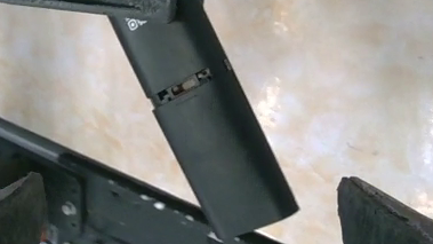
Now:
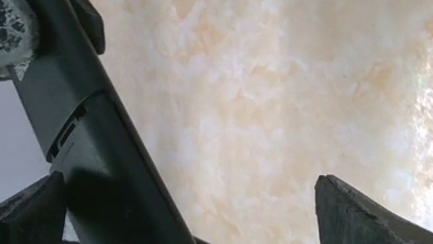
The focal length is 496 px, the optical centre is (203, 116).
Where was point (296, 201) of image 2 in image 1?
hidden
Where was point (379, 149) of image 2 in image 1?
[273, 75]
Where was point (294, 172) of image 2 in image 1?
hidden
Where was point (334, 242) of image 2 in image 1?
on the gripper
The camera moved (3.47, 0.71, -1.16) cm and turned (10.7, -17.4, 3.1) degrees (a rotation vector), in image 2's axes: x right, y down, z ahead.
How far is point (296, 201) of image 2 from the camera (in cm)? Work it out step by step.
In image 1: hidden, so can't triangulate
Depth ≈ 40.4 cm
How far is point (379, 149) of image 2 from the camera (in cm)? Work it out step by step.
In image 1: (273, 75)
Lens distortion: small
With the camera's turn undone = (273, 75) rotated by (-10.7, 17.4, -3.1) degrees = (439, 161)
Parallax in x = 439 - 379 = 60 px
Pixels from centre = 439 - 203 = 236 px
Depth = (focal length * move right - pixels from centre * move ahead) / parallax = (496 * 3.47 - 236 * (-1.16)) / 60 = (1721.12 - (-273.76)) / 60 = 1994.88 / 60 = 33.2 cm
